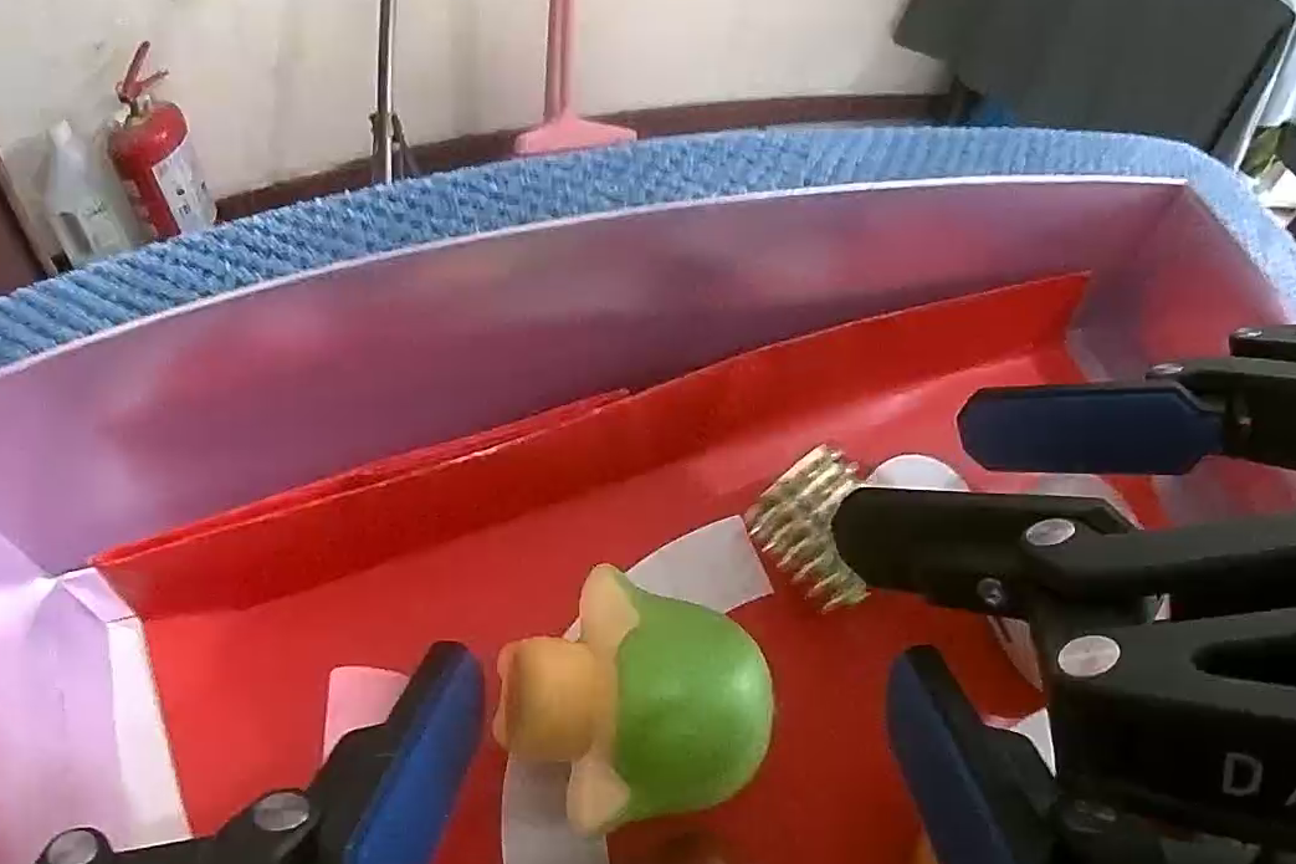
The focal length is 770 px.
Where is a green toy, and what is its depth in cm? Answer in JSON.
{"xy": [656, 709], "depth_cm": 11.6}
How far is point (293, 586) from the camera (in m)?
0.144
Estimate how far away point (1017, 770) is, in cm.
8.0
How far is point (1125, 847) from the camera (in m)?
0.063
